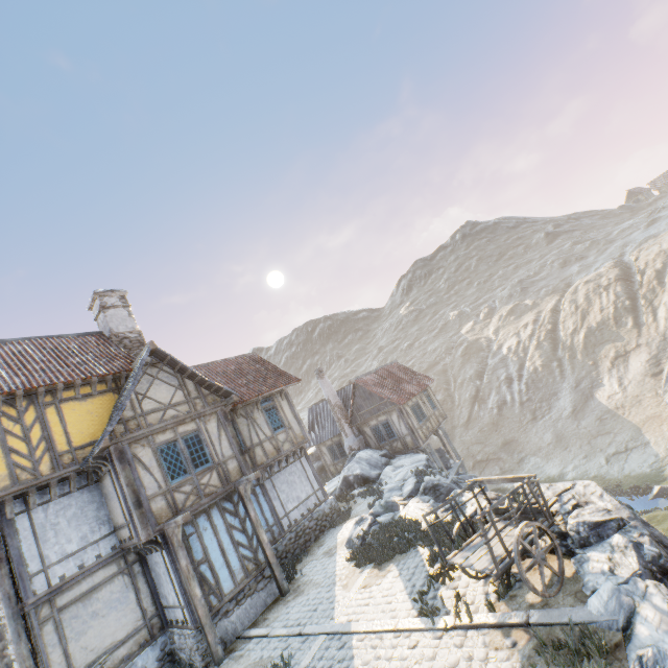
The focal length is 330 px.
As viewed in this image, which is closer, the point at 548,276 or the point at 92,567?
the point at 92,567

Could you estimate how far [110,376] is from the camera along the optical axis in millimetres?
12844

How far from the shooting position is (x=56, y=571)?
9.96m

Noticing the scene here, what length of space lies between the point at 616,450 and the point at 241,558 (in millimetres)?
30871

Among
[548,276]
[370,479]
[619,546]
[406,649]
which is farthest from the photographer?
[548,276]

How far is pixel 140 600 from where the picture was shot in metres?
10.9

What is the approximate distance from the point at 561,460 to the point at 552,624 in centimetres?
3133

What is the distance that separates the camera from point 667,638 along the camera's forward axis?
433 centimetres

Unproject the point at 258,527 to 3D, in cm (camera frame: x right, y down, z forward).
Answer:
(-271, 692, 1195)

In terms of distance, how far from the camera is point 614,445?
2809 centimetres

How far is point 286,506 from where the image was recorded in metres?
15.3

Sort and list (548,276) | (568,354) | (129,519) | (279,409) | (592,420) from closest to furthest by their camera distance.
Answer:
1. (129,519)
2. (279,409)
3. (592,420)
4. (568,354)
5. (548,276)

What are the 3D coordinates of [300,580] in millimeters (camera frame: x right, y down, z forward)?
(-1219, 8869, 12000)

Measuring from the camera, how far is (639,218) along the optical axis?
221 ft

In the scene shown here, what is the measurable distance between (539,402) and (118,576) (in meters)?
42.1

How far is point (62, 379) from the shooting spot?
11.7m

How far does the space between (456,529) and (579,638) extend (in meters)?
2.67

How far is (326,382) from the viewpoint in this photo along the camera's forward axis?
1004 inches

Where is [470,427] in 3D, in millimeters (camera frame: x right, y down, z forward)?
(17816, 12219, 43688)

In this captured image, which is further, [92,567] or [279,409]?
[279,409]

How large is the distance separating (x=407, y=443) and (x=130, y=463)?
16.9 meters

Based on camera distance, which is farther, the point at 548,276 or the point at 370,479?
the point at 548,276

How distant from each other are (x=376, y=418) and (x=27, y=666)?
61.6ft
